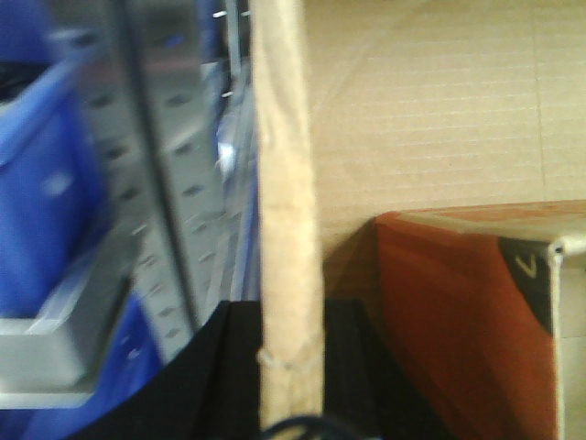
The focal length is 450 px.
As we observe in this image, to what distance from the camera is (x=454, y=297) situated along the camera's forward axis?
6.36 inches

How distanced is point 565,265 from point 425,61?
13.0 centimetres

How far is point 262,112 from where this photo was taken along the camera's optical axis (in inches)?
2.93

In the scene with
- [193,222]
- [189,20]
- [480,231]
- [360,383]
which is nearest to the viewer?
[360,383]

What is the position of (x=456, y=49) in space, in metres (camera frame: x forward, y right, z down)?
(0.253, 0.097, -0.084)

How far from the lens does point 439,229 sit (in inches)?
6.59

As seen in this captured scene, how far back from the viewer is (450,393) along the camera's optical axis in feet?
0.584

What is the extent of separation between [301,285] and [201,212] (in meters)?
0.334

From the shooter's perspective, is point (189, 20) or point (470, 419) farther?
point (189, 20)

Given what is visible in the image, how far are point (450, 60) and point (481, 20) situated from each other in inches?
1.09

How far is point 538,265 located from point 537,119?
0.181m

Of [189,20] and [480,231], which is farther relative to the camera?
[189,20]

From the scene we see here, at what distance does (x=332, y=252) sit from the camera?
0.261 meters

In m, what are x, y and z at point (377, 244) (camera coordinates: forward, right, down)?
(0.247, 0.052, 0.024)

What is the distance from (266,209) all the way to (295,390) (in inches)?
1.12

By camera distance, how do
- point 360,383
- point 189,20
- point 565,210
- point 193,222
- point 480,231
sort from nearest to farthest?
point 360,383 < point 480,231 < point 565,210 < point 189,20 < point 193,222

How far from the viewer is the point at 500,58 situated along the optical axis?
255 mm

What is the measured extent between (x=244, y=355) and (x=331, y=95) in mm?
194

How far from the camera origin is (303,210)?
74mm

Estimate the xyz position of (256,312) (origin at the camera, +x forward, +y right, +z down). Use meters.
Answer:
(0.102, -0.006, 0.025)

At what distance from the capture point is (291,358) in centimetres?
7.1

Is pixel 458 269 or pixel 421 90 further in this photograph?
pixel 421 90

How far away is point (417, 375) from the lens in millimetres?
219
